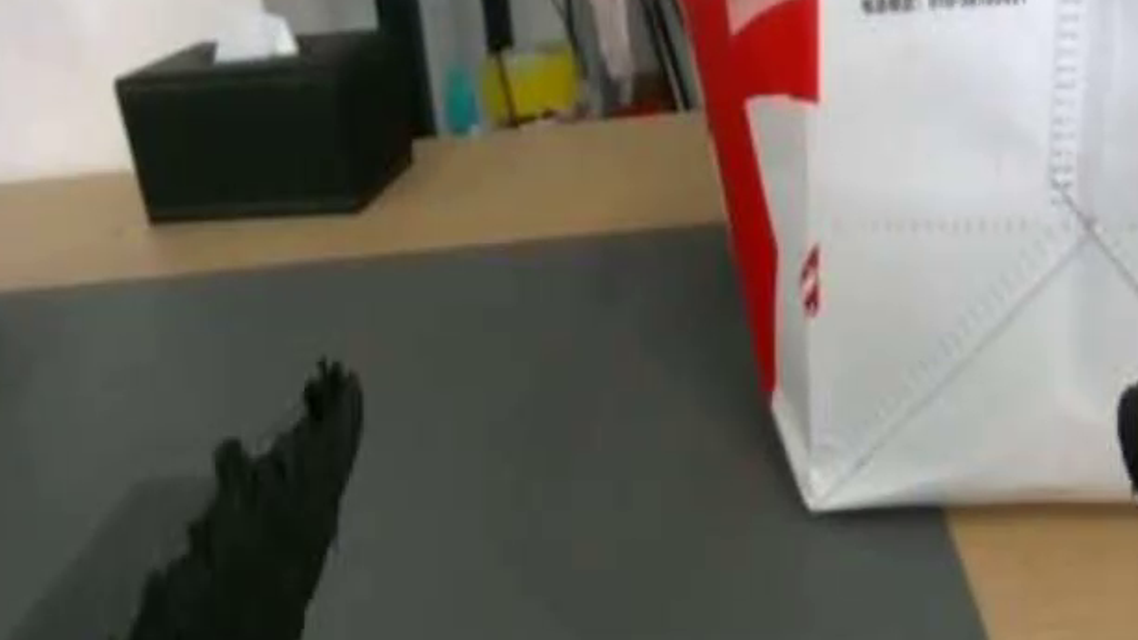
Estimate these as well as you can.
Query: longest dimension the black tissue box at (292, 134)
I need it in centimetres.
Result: 23.1 centimeters
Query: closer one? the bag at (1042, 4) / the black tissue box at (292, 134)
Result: The bag
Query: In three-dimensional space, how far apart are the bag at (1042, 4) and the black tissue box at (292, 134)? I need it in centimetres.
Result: 60.4 centimeters
